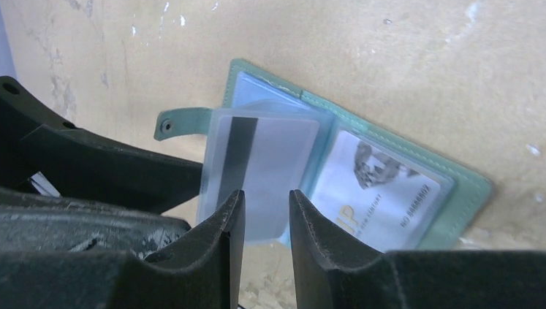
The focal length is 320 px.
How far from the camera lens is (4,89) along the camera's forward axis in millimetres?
154

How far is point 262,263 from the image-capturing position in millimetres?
240

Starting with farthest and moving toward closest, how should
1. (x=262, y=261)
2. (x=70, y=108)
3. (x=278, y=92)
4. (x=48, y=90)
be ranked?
(x=48, y=90)
(x=70, y=108)
(x=262, y=261)
(x=278, y=92)

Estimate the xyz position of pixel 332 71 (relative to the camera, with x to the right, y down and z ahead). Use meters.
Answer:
(0.031, -0.044, 0.168)

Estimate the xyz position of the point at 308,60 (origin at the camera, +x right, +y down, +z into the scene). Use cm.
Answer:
(2.0, -5.1, 17.6)

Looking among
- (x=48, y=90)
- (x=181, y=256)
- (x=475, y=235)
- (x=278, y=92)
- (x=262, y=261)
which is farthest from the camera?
(x=48, y=90)

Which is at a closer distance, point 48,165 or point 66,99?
point 48,165

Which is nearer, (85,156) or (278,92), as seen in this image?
(85,156)

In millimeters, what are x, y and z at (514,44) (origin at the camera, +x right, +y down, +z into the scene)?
(90, -41, 119)

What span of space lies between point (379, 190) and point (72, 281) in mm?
151

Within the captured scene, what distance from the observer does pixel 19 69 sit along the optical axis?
1.710 ft

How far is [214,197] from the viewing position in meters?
0.165

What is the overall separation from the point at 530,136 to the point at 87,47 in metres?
0.389

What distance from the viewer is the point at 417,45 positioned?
14.0 cm

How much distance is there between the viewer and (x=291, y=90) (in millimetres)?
186

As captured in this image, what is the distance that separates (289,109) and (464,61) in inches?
3.37

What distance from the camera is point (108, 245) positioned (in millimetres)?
107

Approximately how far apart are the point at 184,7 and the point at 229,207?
175 millimetres

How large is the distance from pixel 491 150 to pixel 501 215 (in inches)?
1.12

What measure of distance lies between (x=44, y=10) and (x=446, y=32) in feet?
1.510

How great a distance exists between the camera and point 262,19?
18.9cm

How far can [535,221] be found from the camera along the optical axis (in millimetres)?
127

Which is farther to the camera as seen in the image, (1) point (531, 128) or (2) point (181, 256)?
(1) point (531, 128)
